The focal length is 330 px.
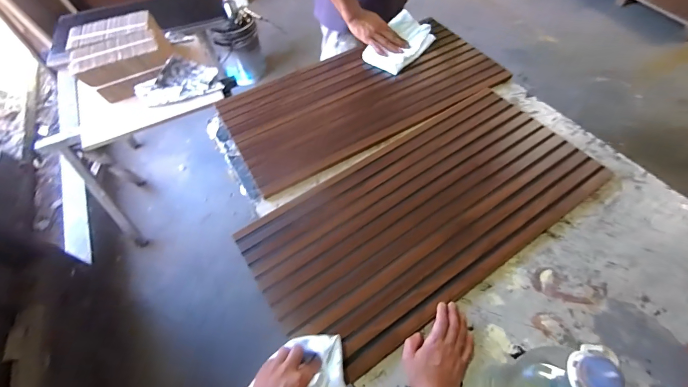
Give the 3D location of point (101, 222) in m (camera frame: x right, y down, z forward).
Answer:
(-1.163, 0.140, 1.587)

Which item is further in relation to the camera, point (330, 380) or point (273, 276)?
point (273, 276)

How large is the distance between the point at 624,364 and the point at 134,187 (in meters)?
2.05

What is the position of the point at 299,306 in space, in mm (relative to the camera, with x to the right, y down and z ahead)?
(-81, 211, 606)

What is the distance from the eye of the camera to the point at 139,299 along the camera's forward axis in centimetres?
152.2

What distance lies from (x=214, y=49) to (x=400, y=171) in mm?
1854

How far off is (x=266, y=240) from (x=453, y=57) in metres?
0.77

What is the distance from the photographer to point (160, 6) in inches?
66.82

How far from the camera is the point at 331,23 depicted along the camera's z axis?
3.751 ft

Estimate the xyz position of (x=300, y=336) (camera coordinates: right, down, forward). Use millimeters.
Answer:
(-75, 251, 572)

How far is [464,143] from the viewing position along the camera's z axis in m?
0.79

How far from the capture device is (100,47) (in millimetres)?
1313

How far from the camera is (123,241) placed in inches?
63.97

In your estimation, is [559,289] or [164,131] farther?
[164,131]

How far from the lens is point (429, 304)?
0.59 m

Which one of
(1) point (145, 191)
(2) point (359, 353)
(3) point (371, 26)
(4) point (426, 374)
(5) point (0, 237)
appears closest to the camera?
(4) point (426, 374)

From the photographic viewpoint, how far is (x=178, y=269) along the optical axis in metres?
1.59

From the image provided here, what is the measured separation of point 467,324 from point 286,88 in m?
0.77

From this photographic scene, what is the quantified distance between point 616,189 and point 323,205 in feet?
2.11

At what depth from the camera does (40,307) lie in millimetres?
1056

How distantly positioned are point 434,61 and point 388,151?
38.4 centimetres

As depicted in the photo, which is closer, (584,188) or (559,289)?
(559,289)

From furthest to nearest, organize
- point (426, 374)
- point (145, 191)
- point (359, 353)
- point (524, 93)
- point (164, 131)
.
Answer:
point (164, 131) → point (145, 191) → point (524, 93) → point (359, 353) → point (426, 374)
